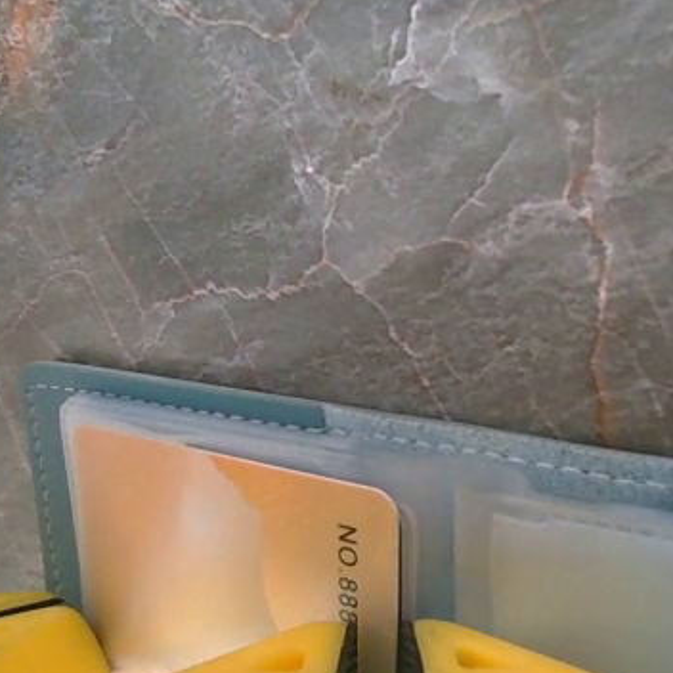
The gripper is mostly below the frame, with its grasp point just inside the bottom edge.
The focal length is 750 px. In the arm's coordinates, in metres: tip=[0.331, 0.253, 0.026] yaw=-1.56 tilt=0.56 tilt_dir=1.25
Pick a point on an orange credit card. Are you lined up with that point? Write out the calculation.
Orange credit card: at (238, 542)
Going straight down, the gripper lands at: (382, 652)
Gap right in the image ≈ -0.022 m
Gap up in the image ≈ 0.009 m
Image right, in the arm's axes = (cos(yaw), sin(yaw)) = (cos(-1.56), sin(-1.56)) = (0.011, -1.000)
Image up, in the arm's axes = (-sin(yaw), cos(yaw)) = (1.000, 0.011)
Move = gap right × image right + gap up × image up = -0.022 × (0.011, -1.000) + 0.009 × (1.000, 0.011) = (0.009, 0.022) m
Target = tip + move = (0.331, 0.253) + (0.009, 0.022) = (0.340, 0.275) m
Length of the move = √(0.009² + 0.022²) = 0.024 m
Lined up (within 0.02 m)? 0.024 ≥ 0.02, so no
